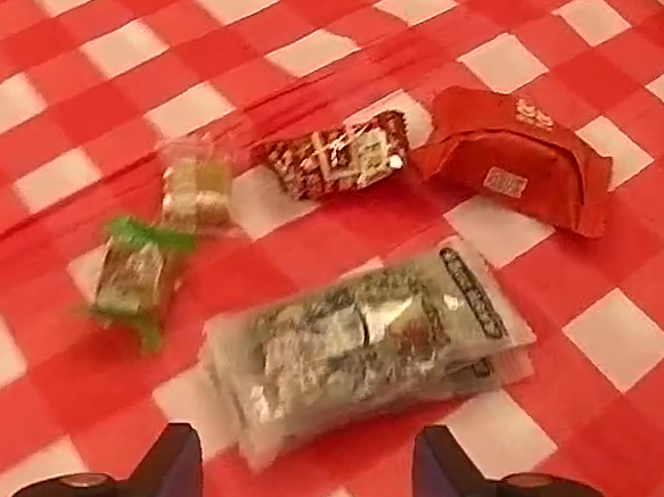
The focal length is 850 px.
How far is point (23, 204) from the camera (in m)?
0.29
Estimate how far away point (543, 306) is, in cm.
25.7
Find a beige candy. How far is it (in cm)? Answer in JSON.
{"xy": [194, 188], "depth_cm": 27.4}
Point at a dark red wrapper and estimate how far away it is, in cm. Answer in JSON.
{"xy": [338, 154], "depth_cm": 27.9}
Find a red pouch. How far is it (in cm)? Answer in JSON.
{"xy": [510, 165], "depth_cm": 27.0}
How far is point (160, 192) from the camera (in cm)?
28.7
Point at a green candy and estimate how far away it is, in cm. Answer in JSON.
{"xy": [132, 271], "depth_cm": 25.5}
